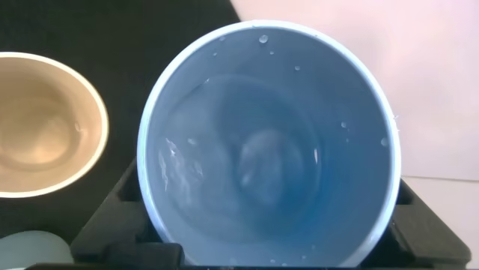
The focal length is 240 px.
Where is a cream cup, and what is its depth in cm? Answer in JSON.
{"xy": [37, 135], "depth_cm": 21.1}
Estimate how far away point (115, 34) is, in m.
0.262
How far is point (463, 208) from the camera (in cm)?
32.2
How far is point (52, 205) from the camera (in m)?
0.217
